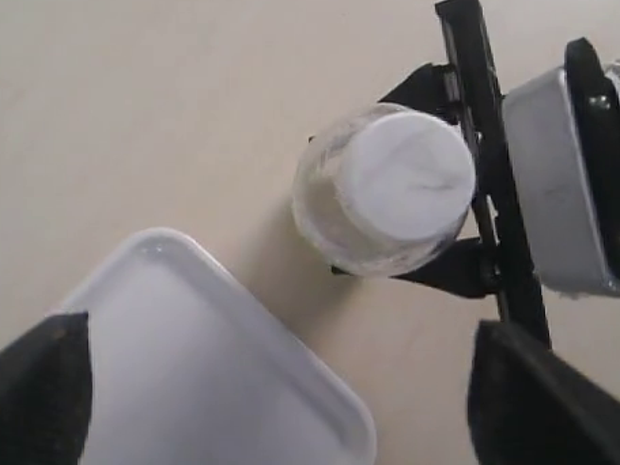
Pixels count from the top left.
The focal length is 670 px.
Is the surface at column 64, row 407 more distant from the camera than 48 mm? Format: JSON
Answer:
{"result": true}
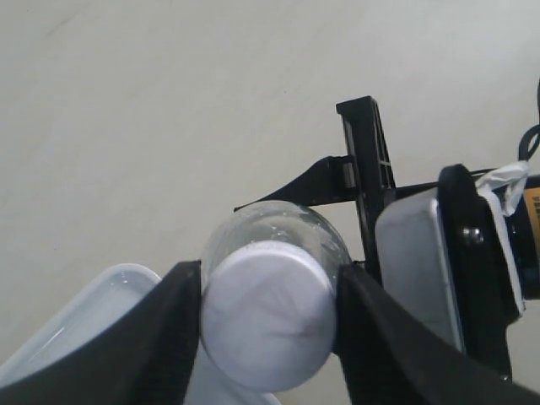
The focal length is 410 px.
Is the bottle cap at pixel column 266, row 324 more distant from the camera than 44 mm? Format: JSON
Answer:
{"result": true}
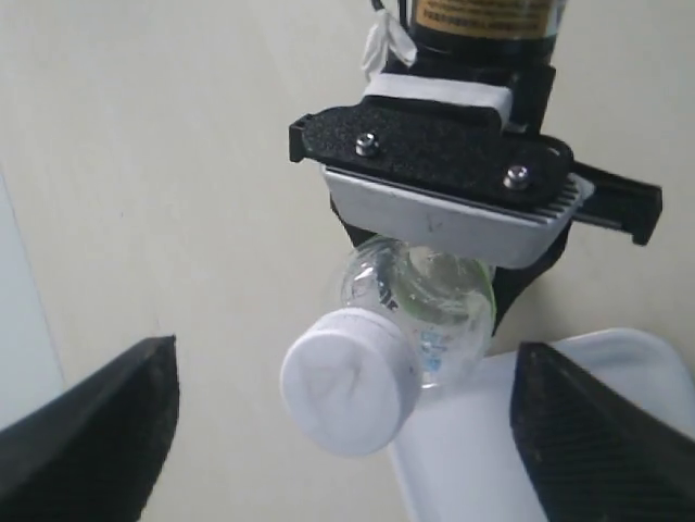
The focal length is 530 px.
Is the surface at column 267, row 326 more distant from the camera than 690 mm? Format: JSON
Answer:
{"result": false}
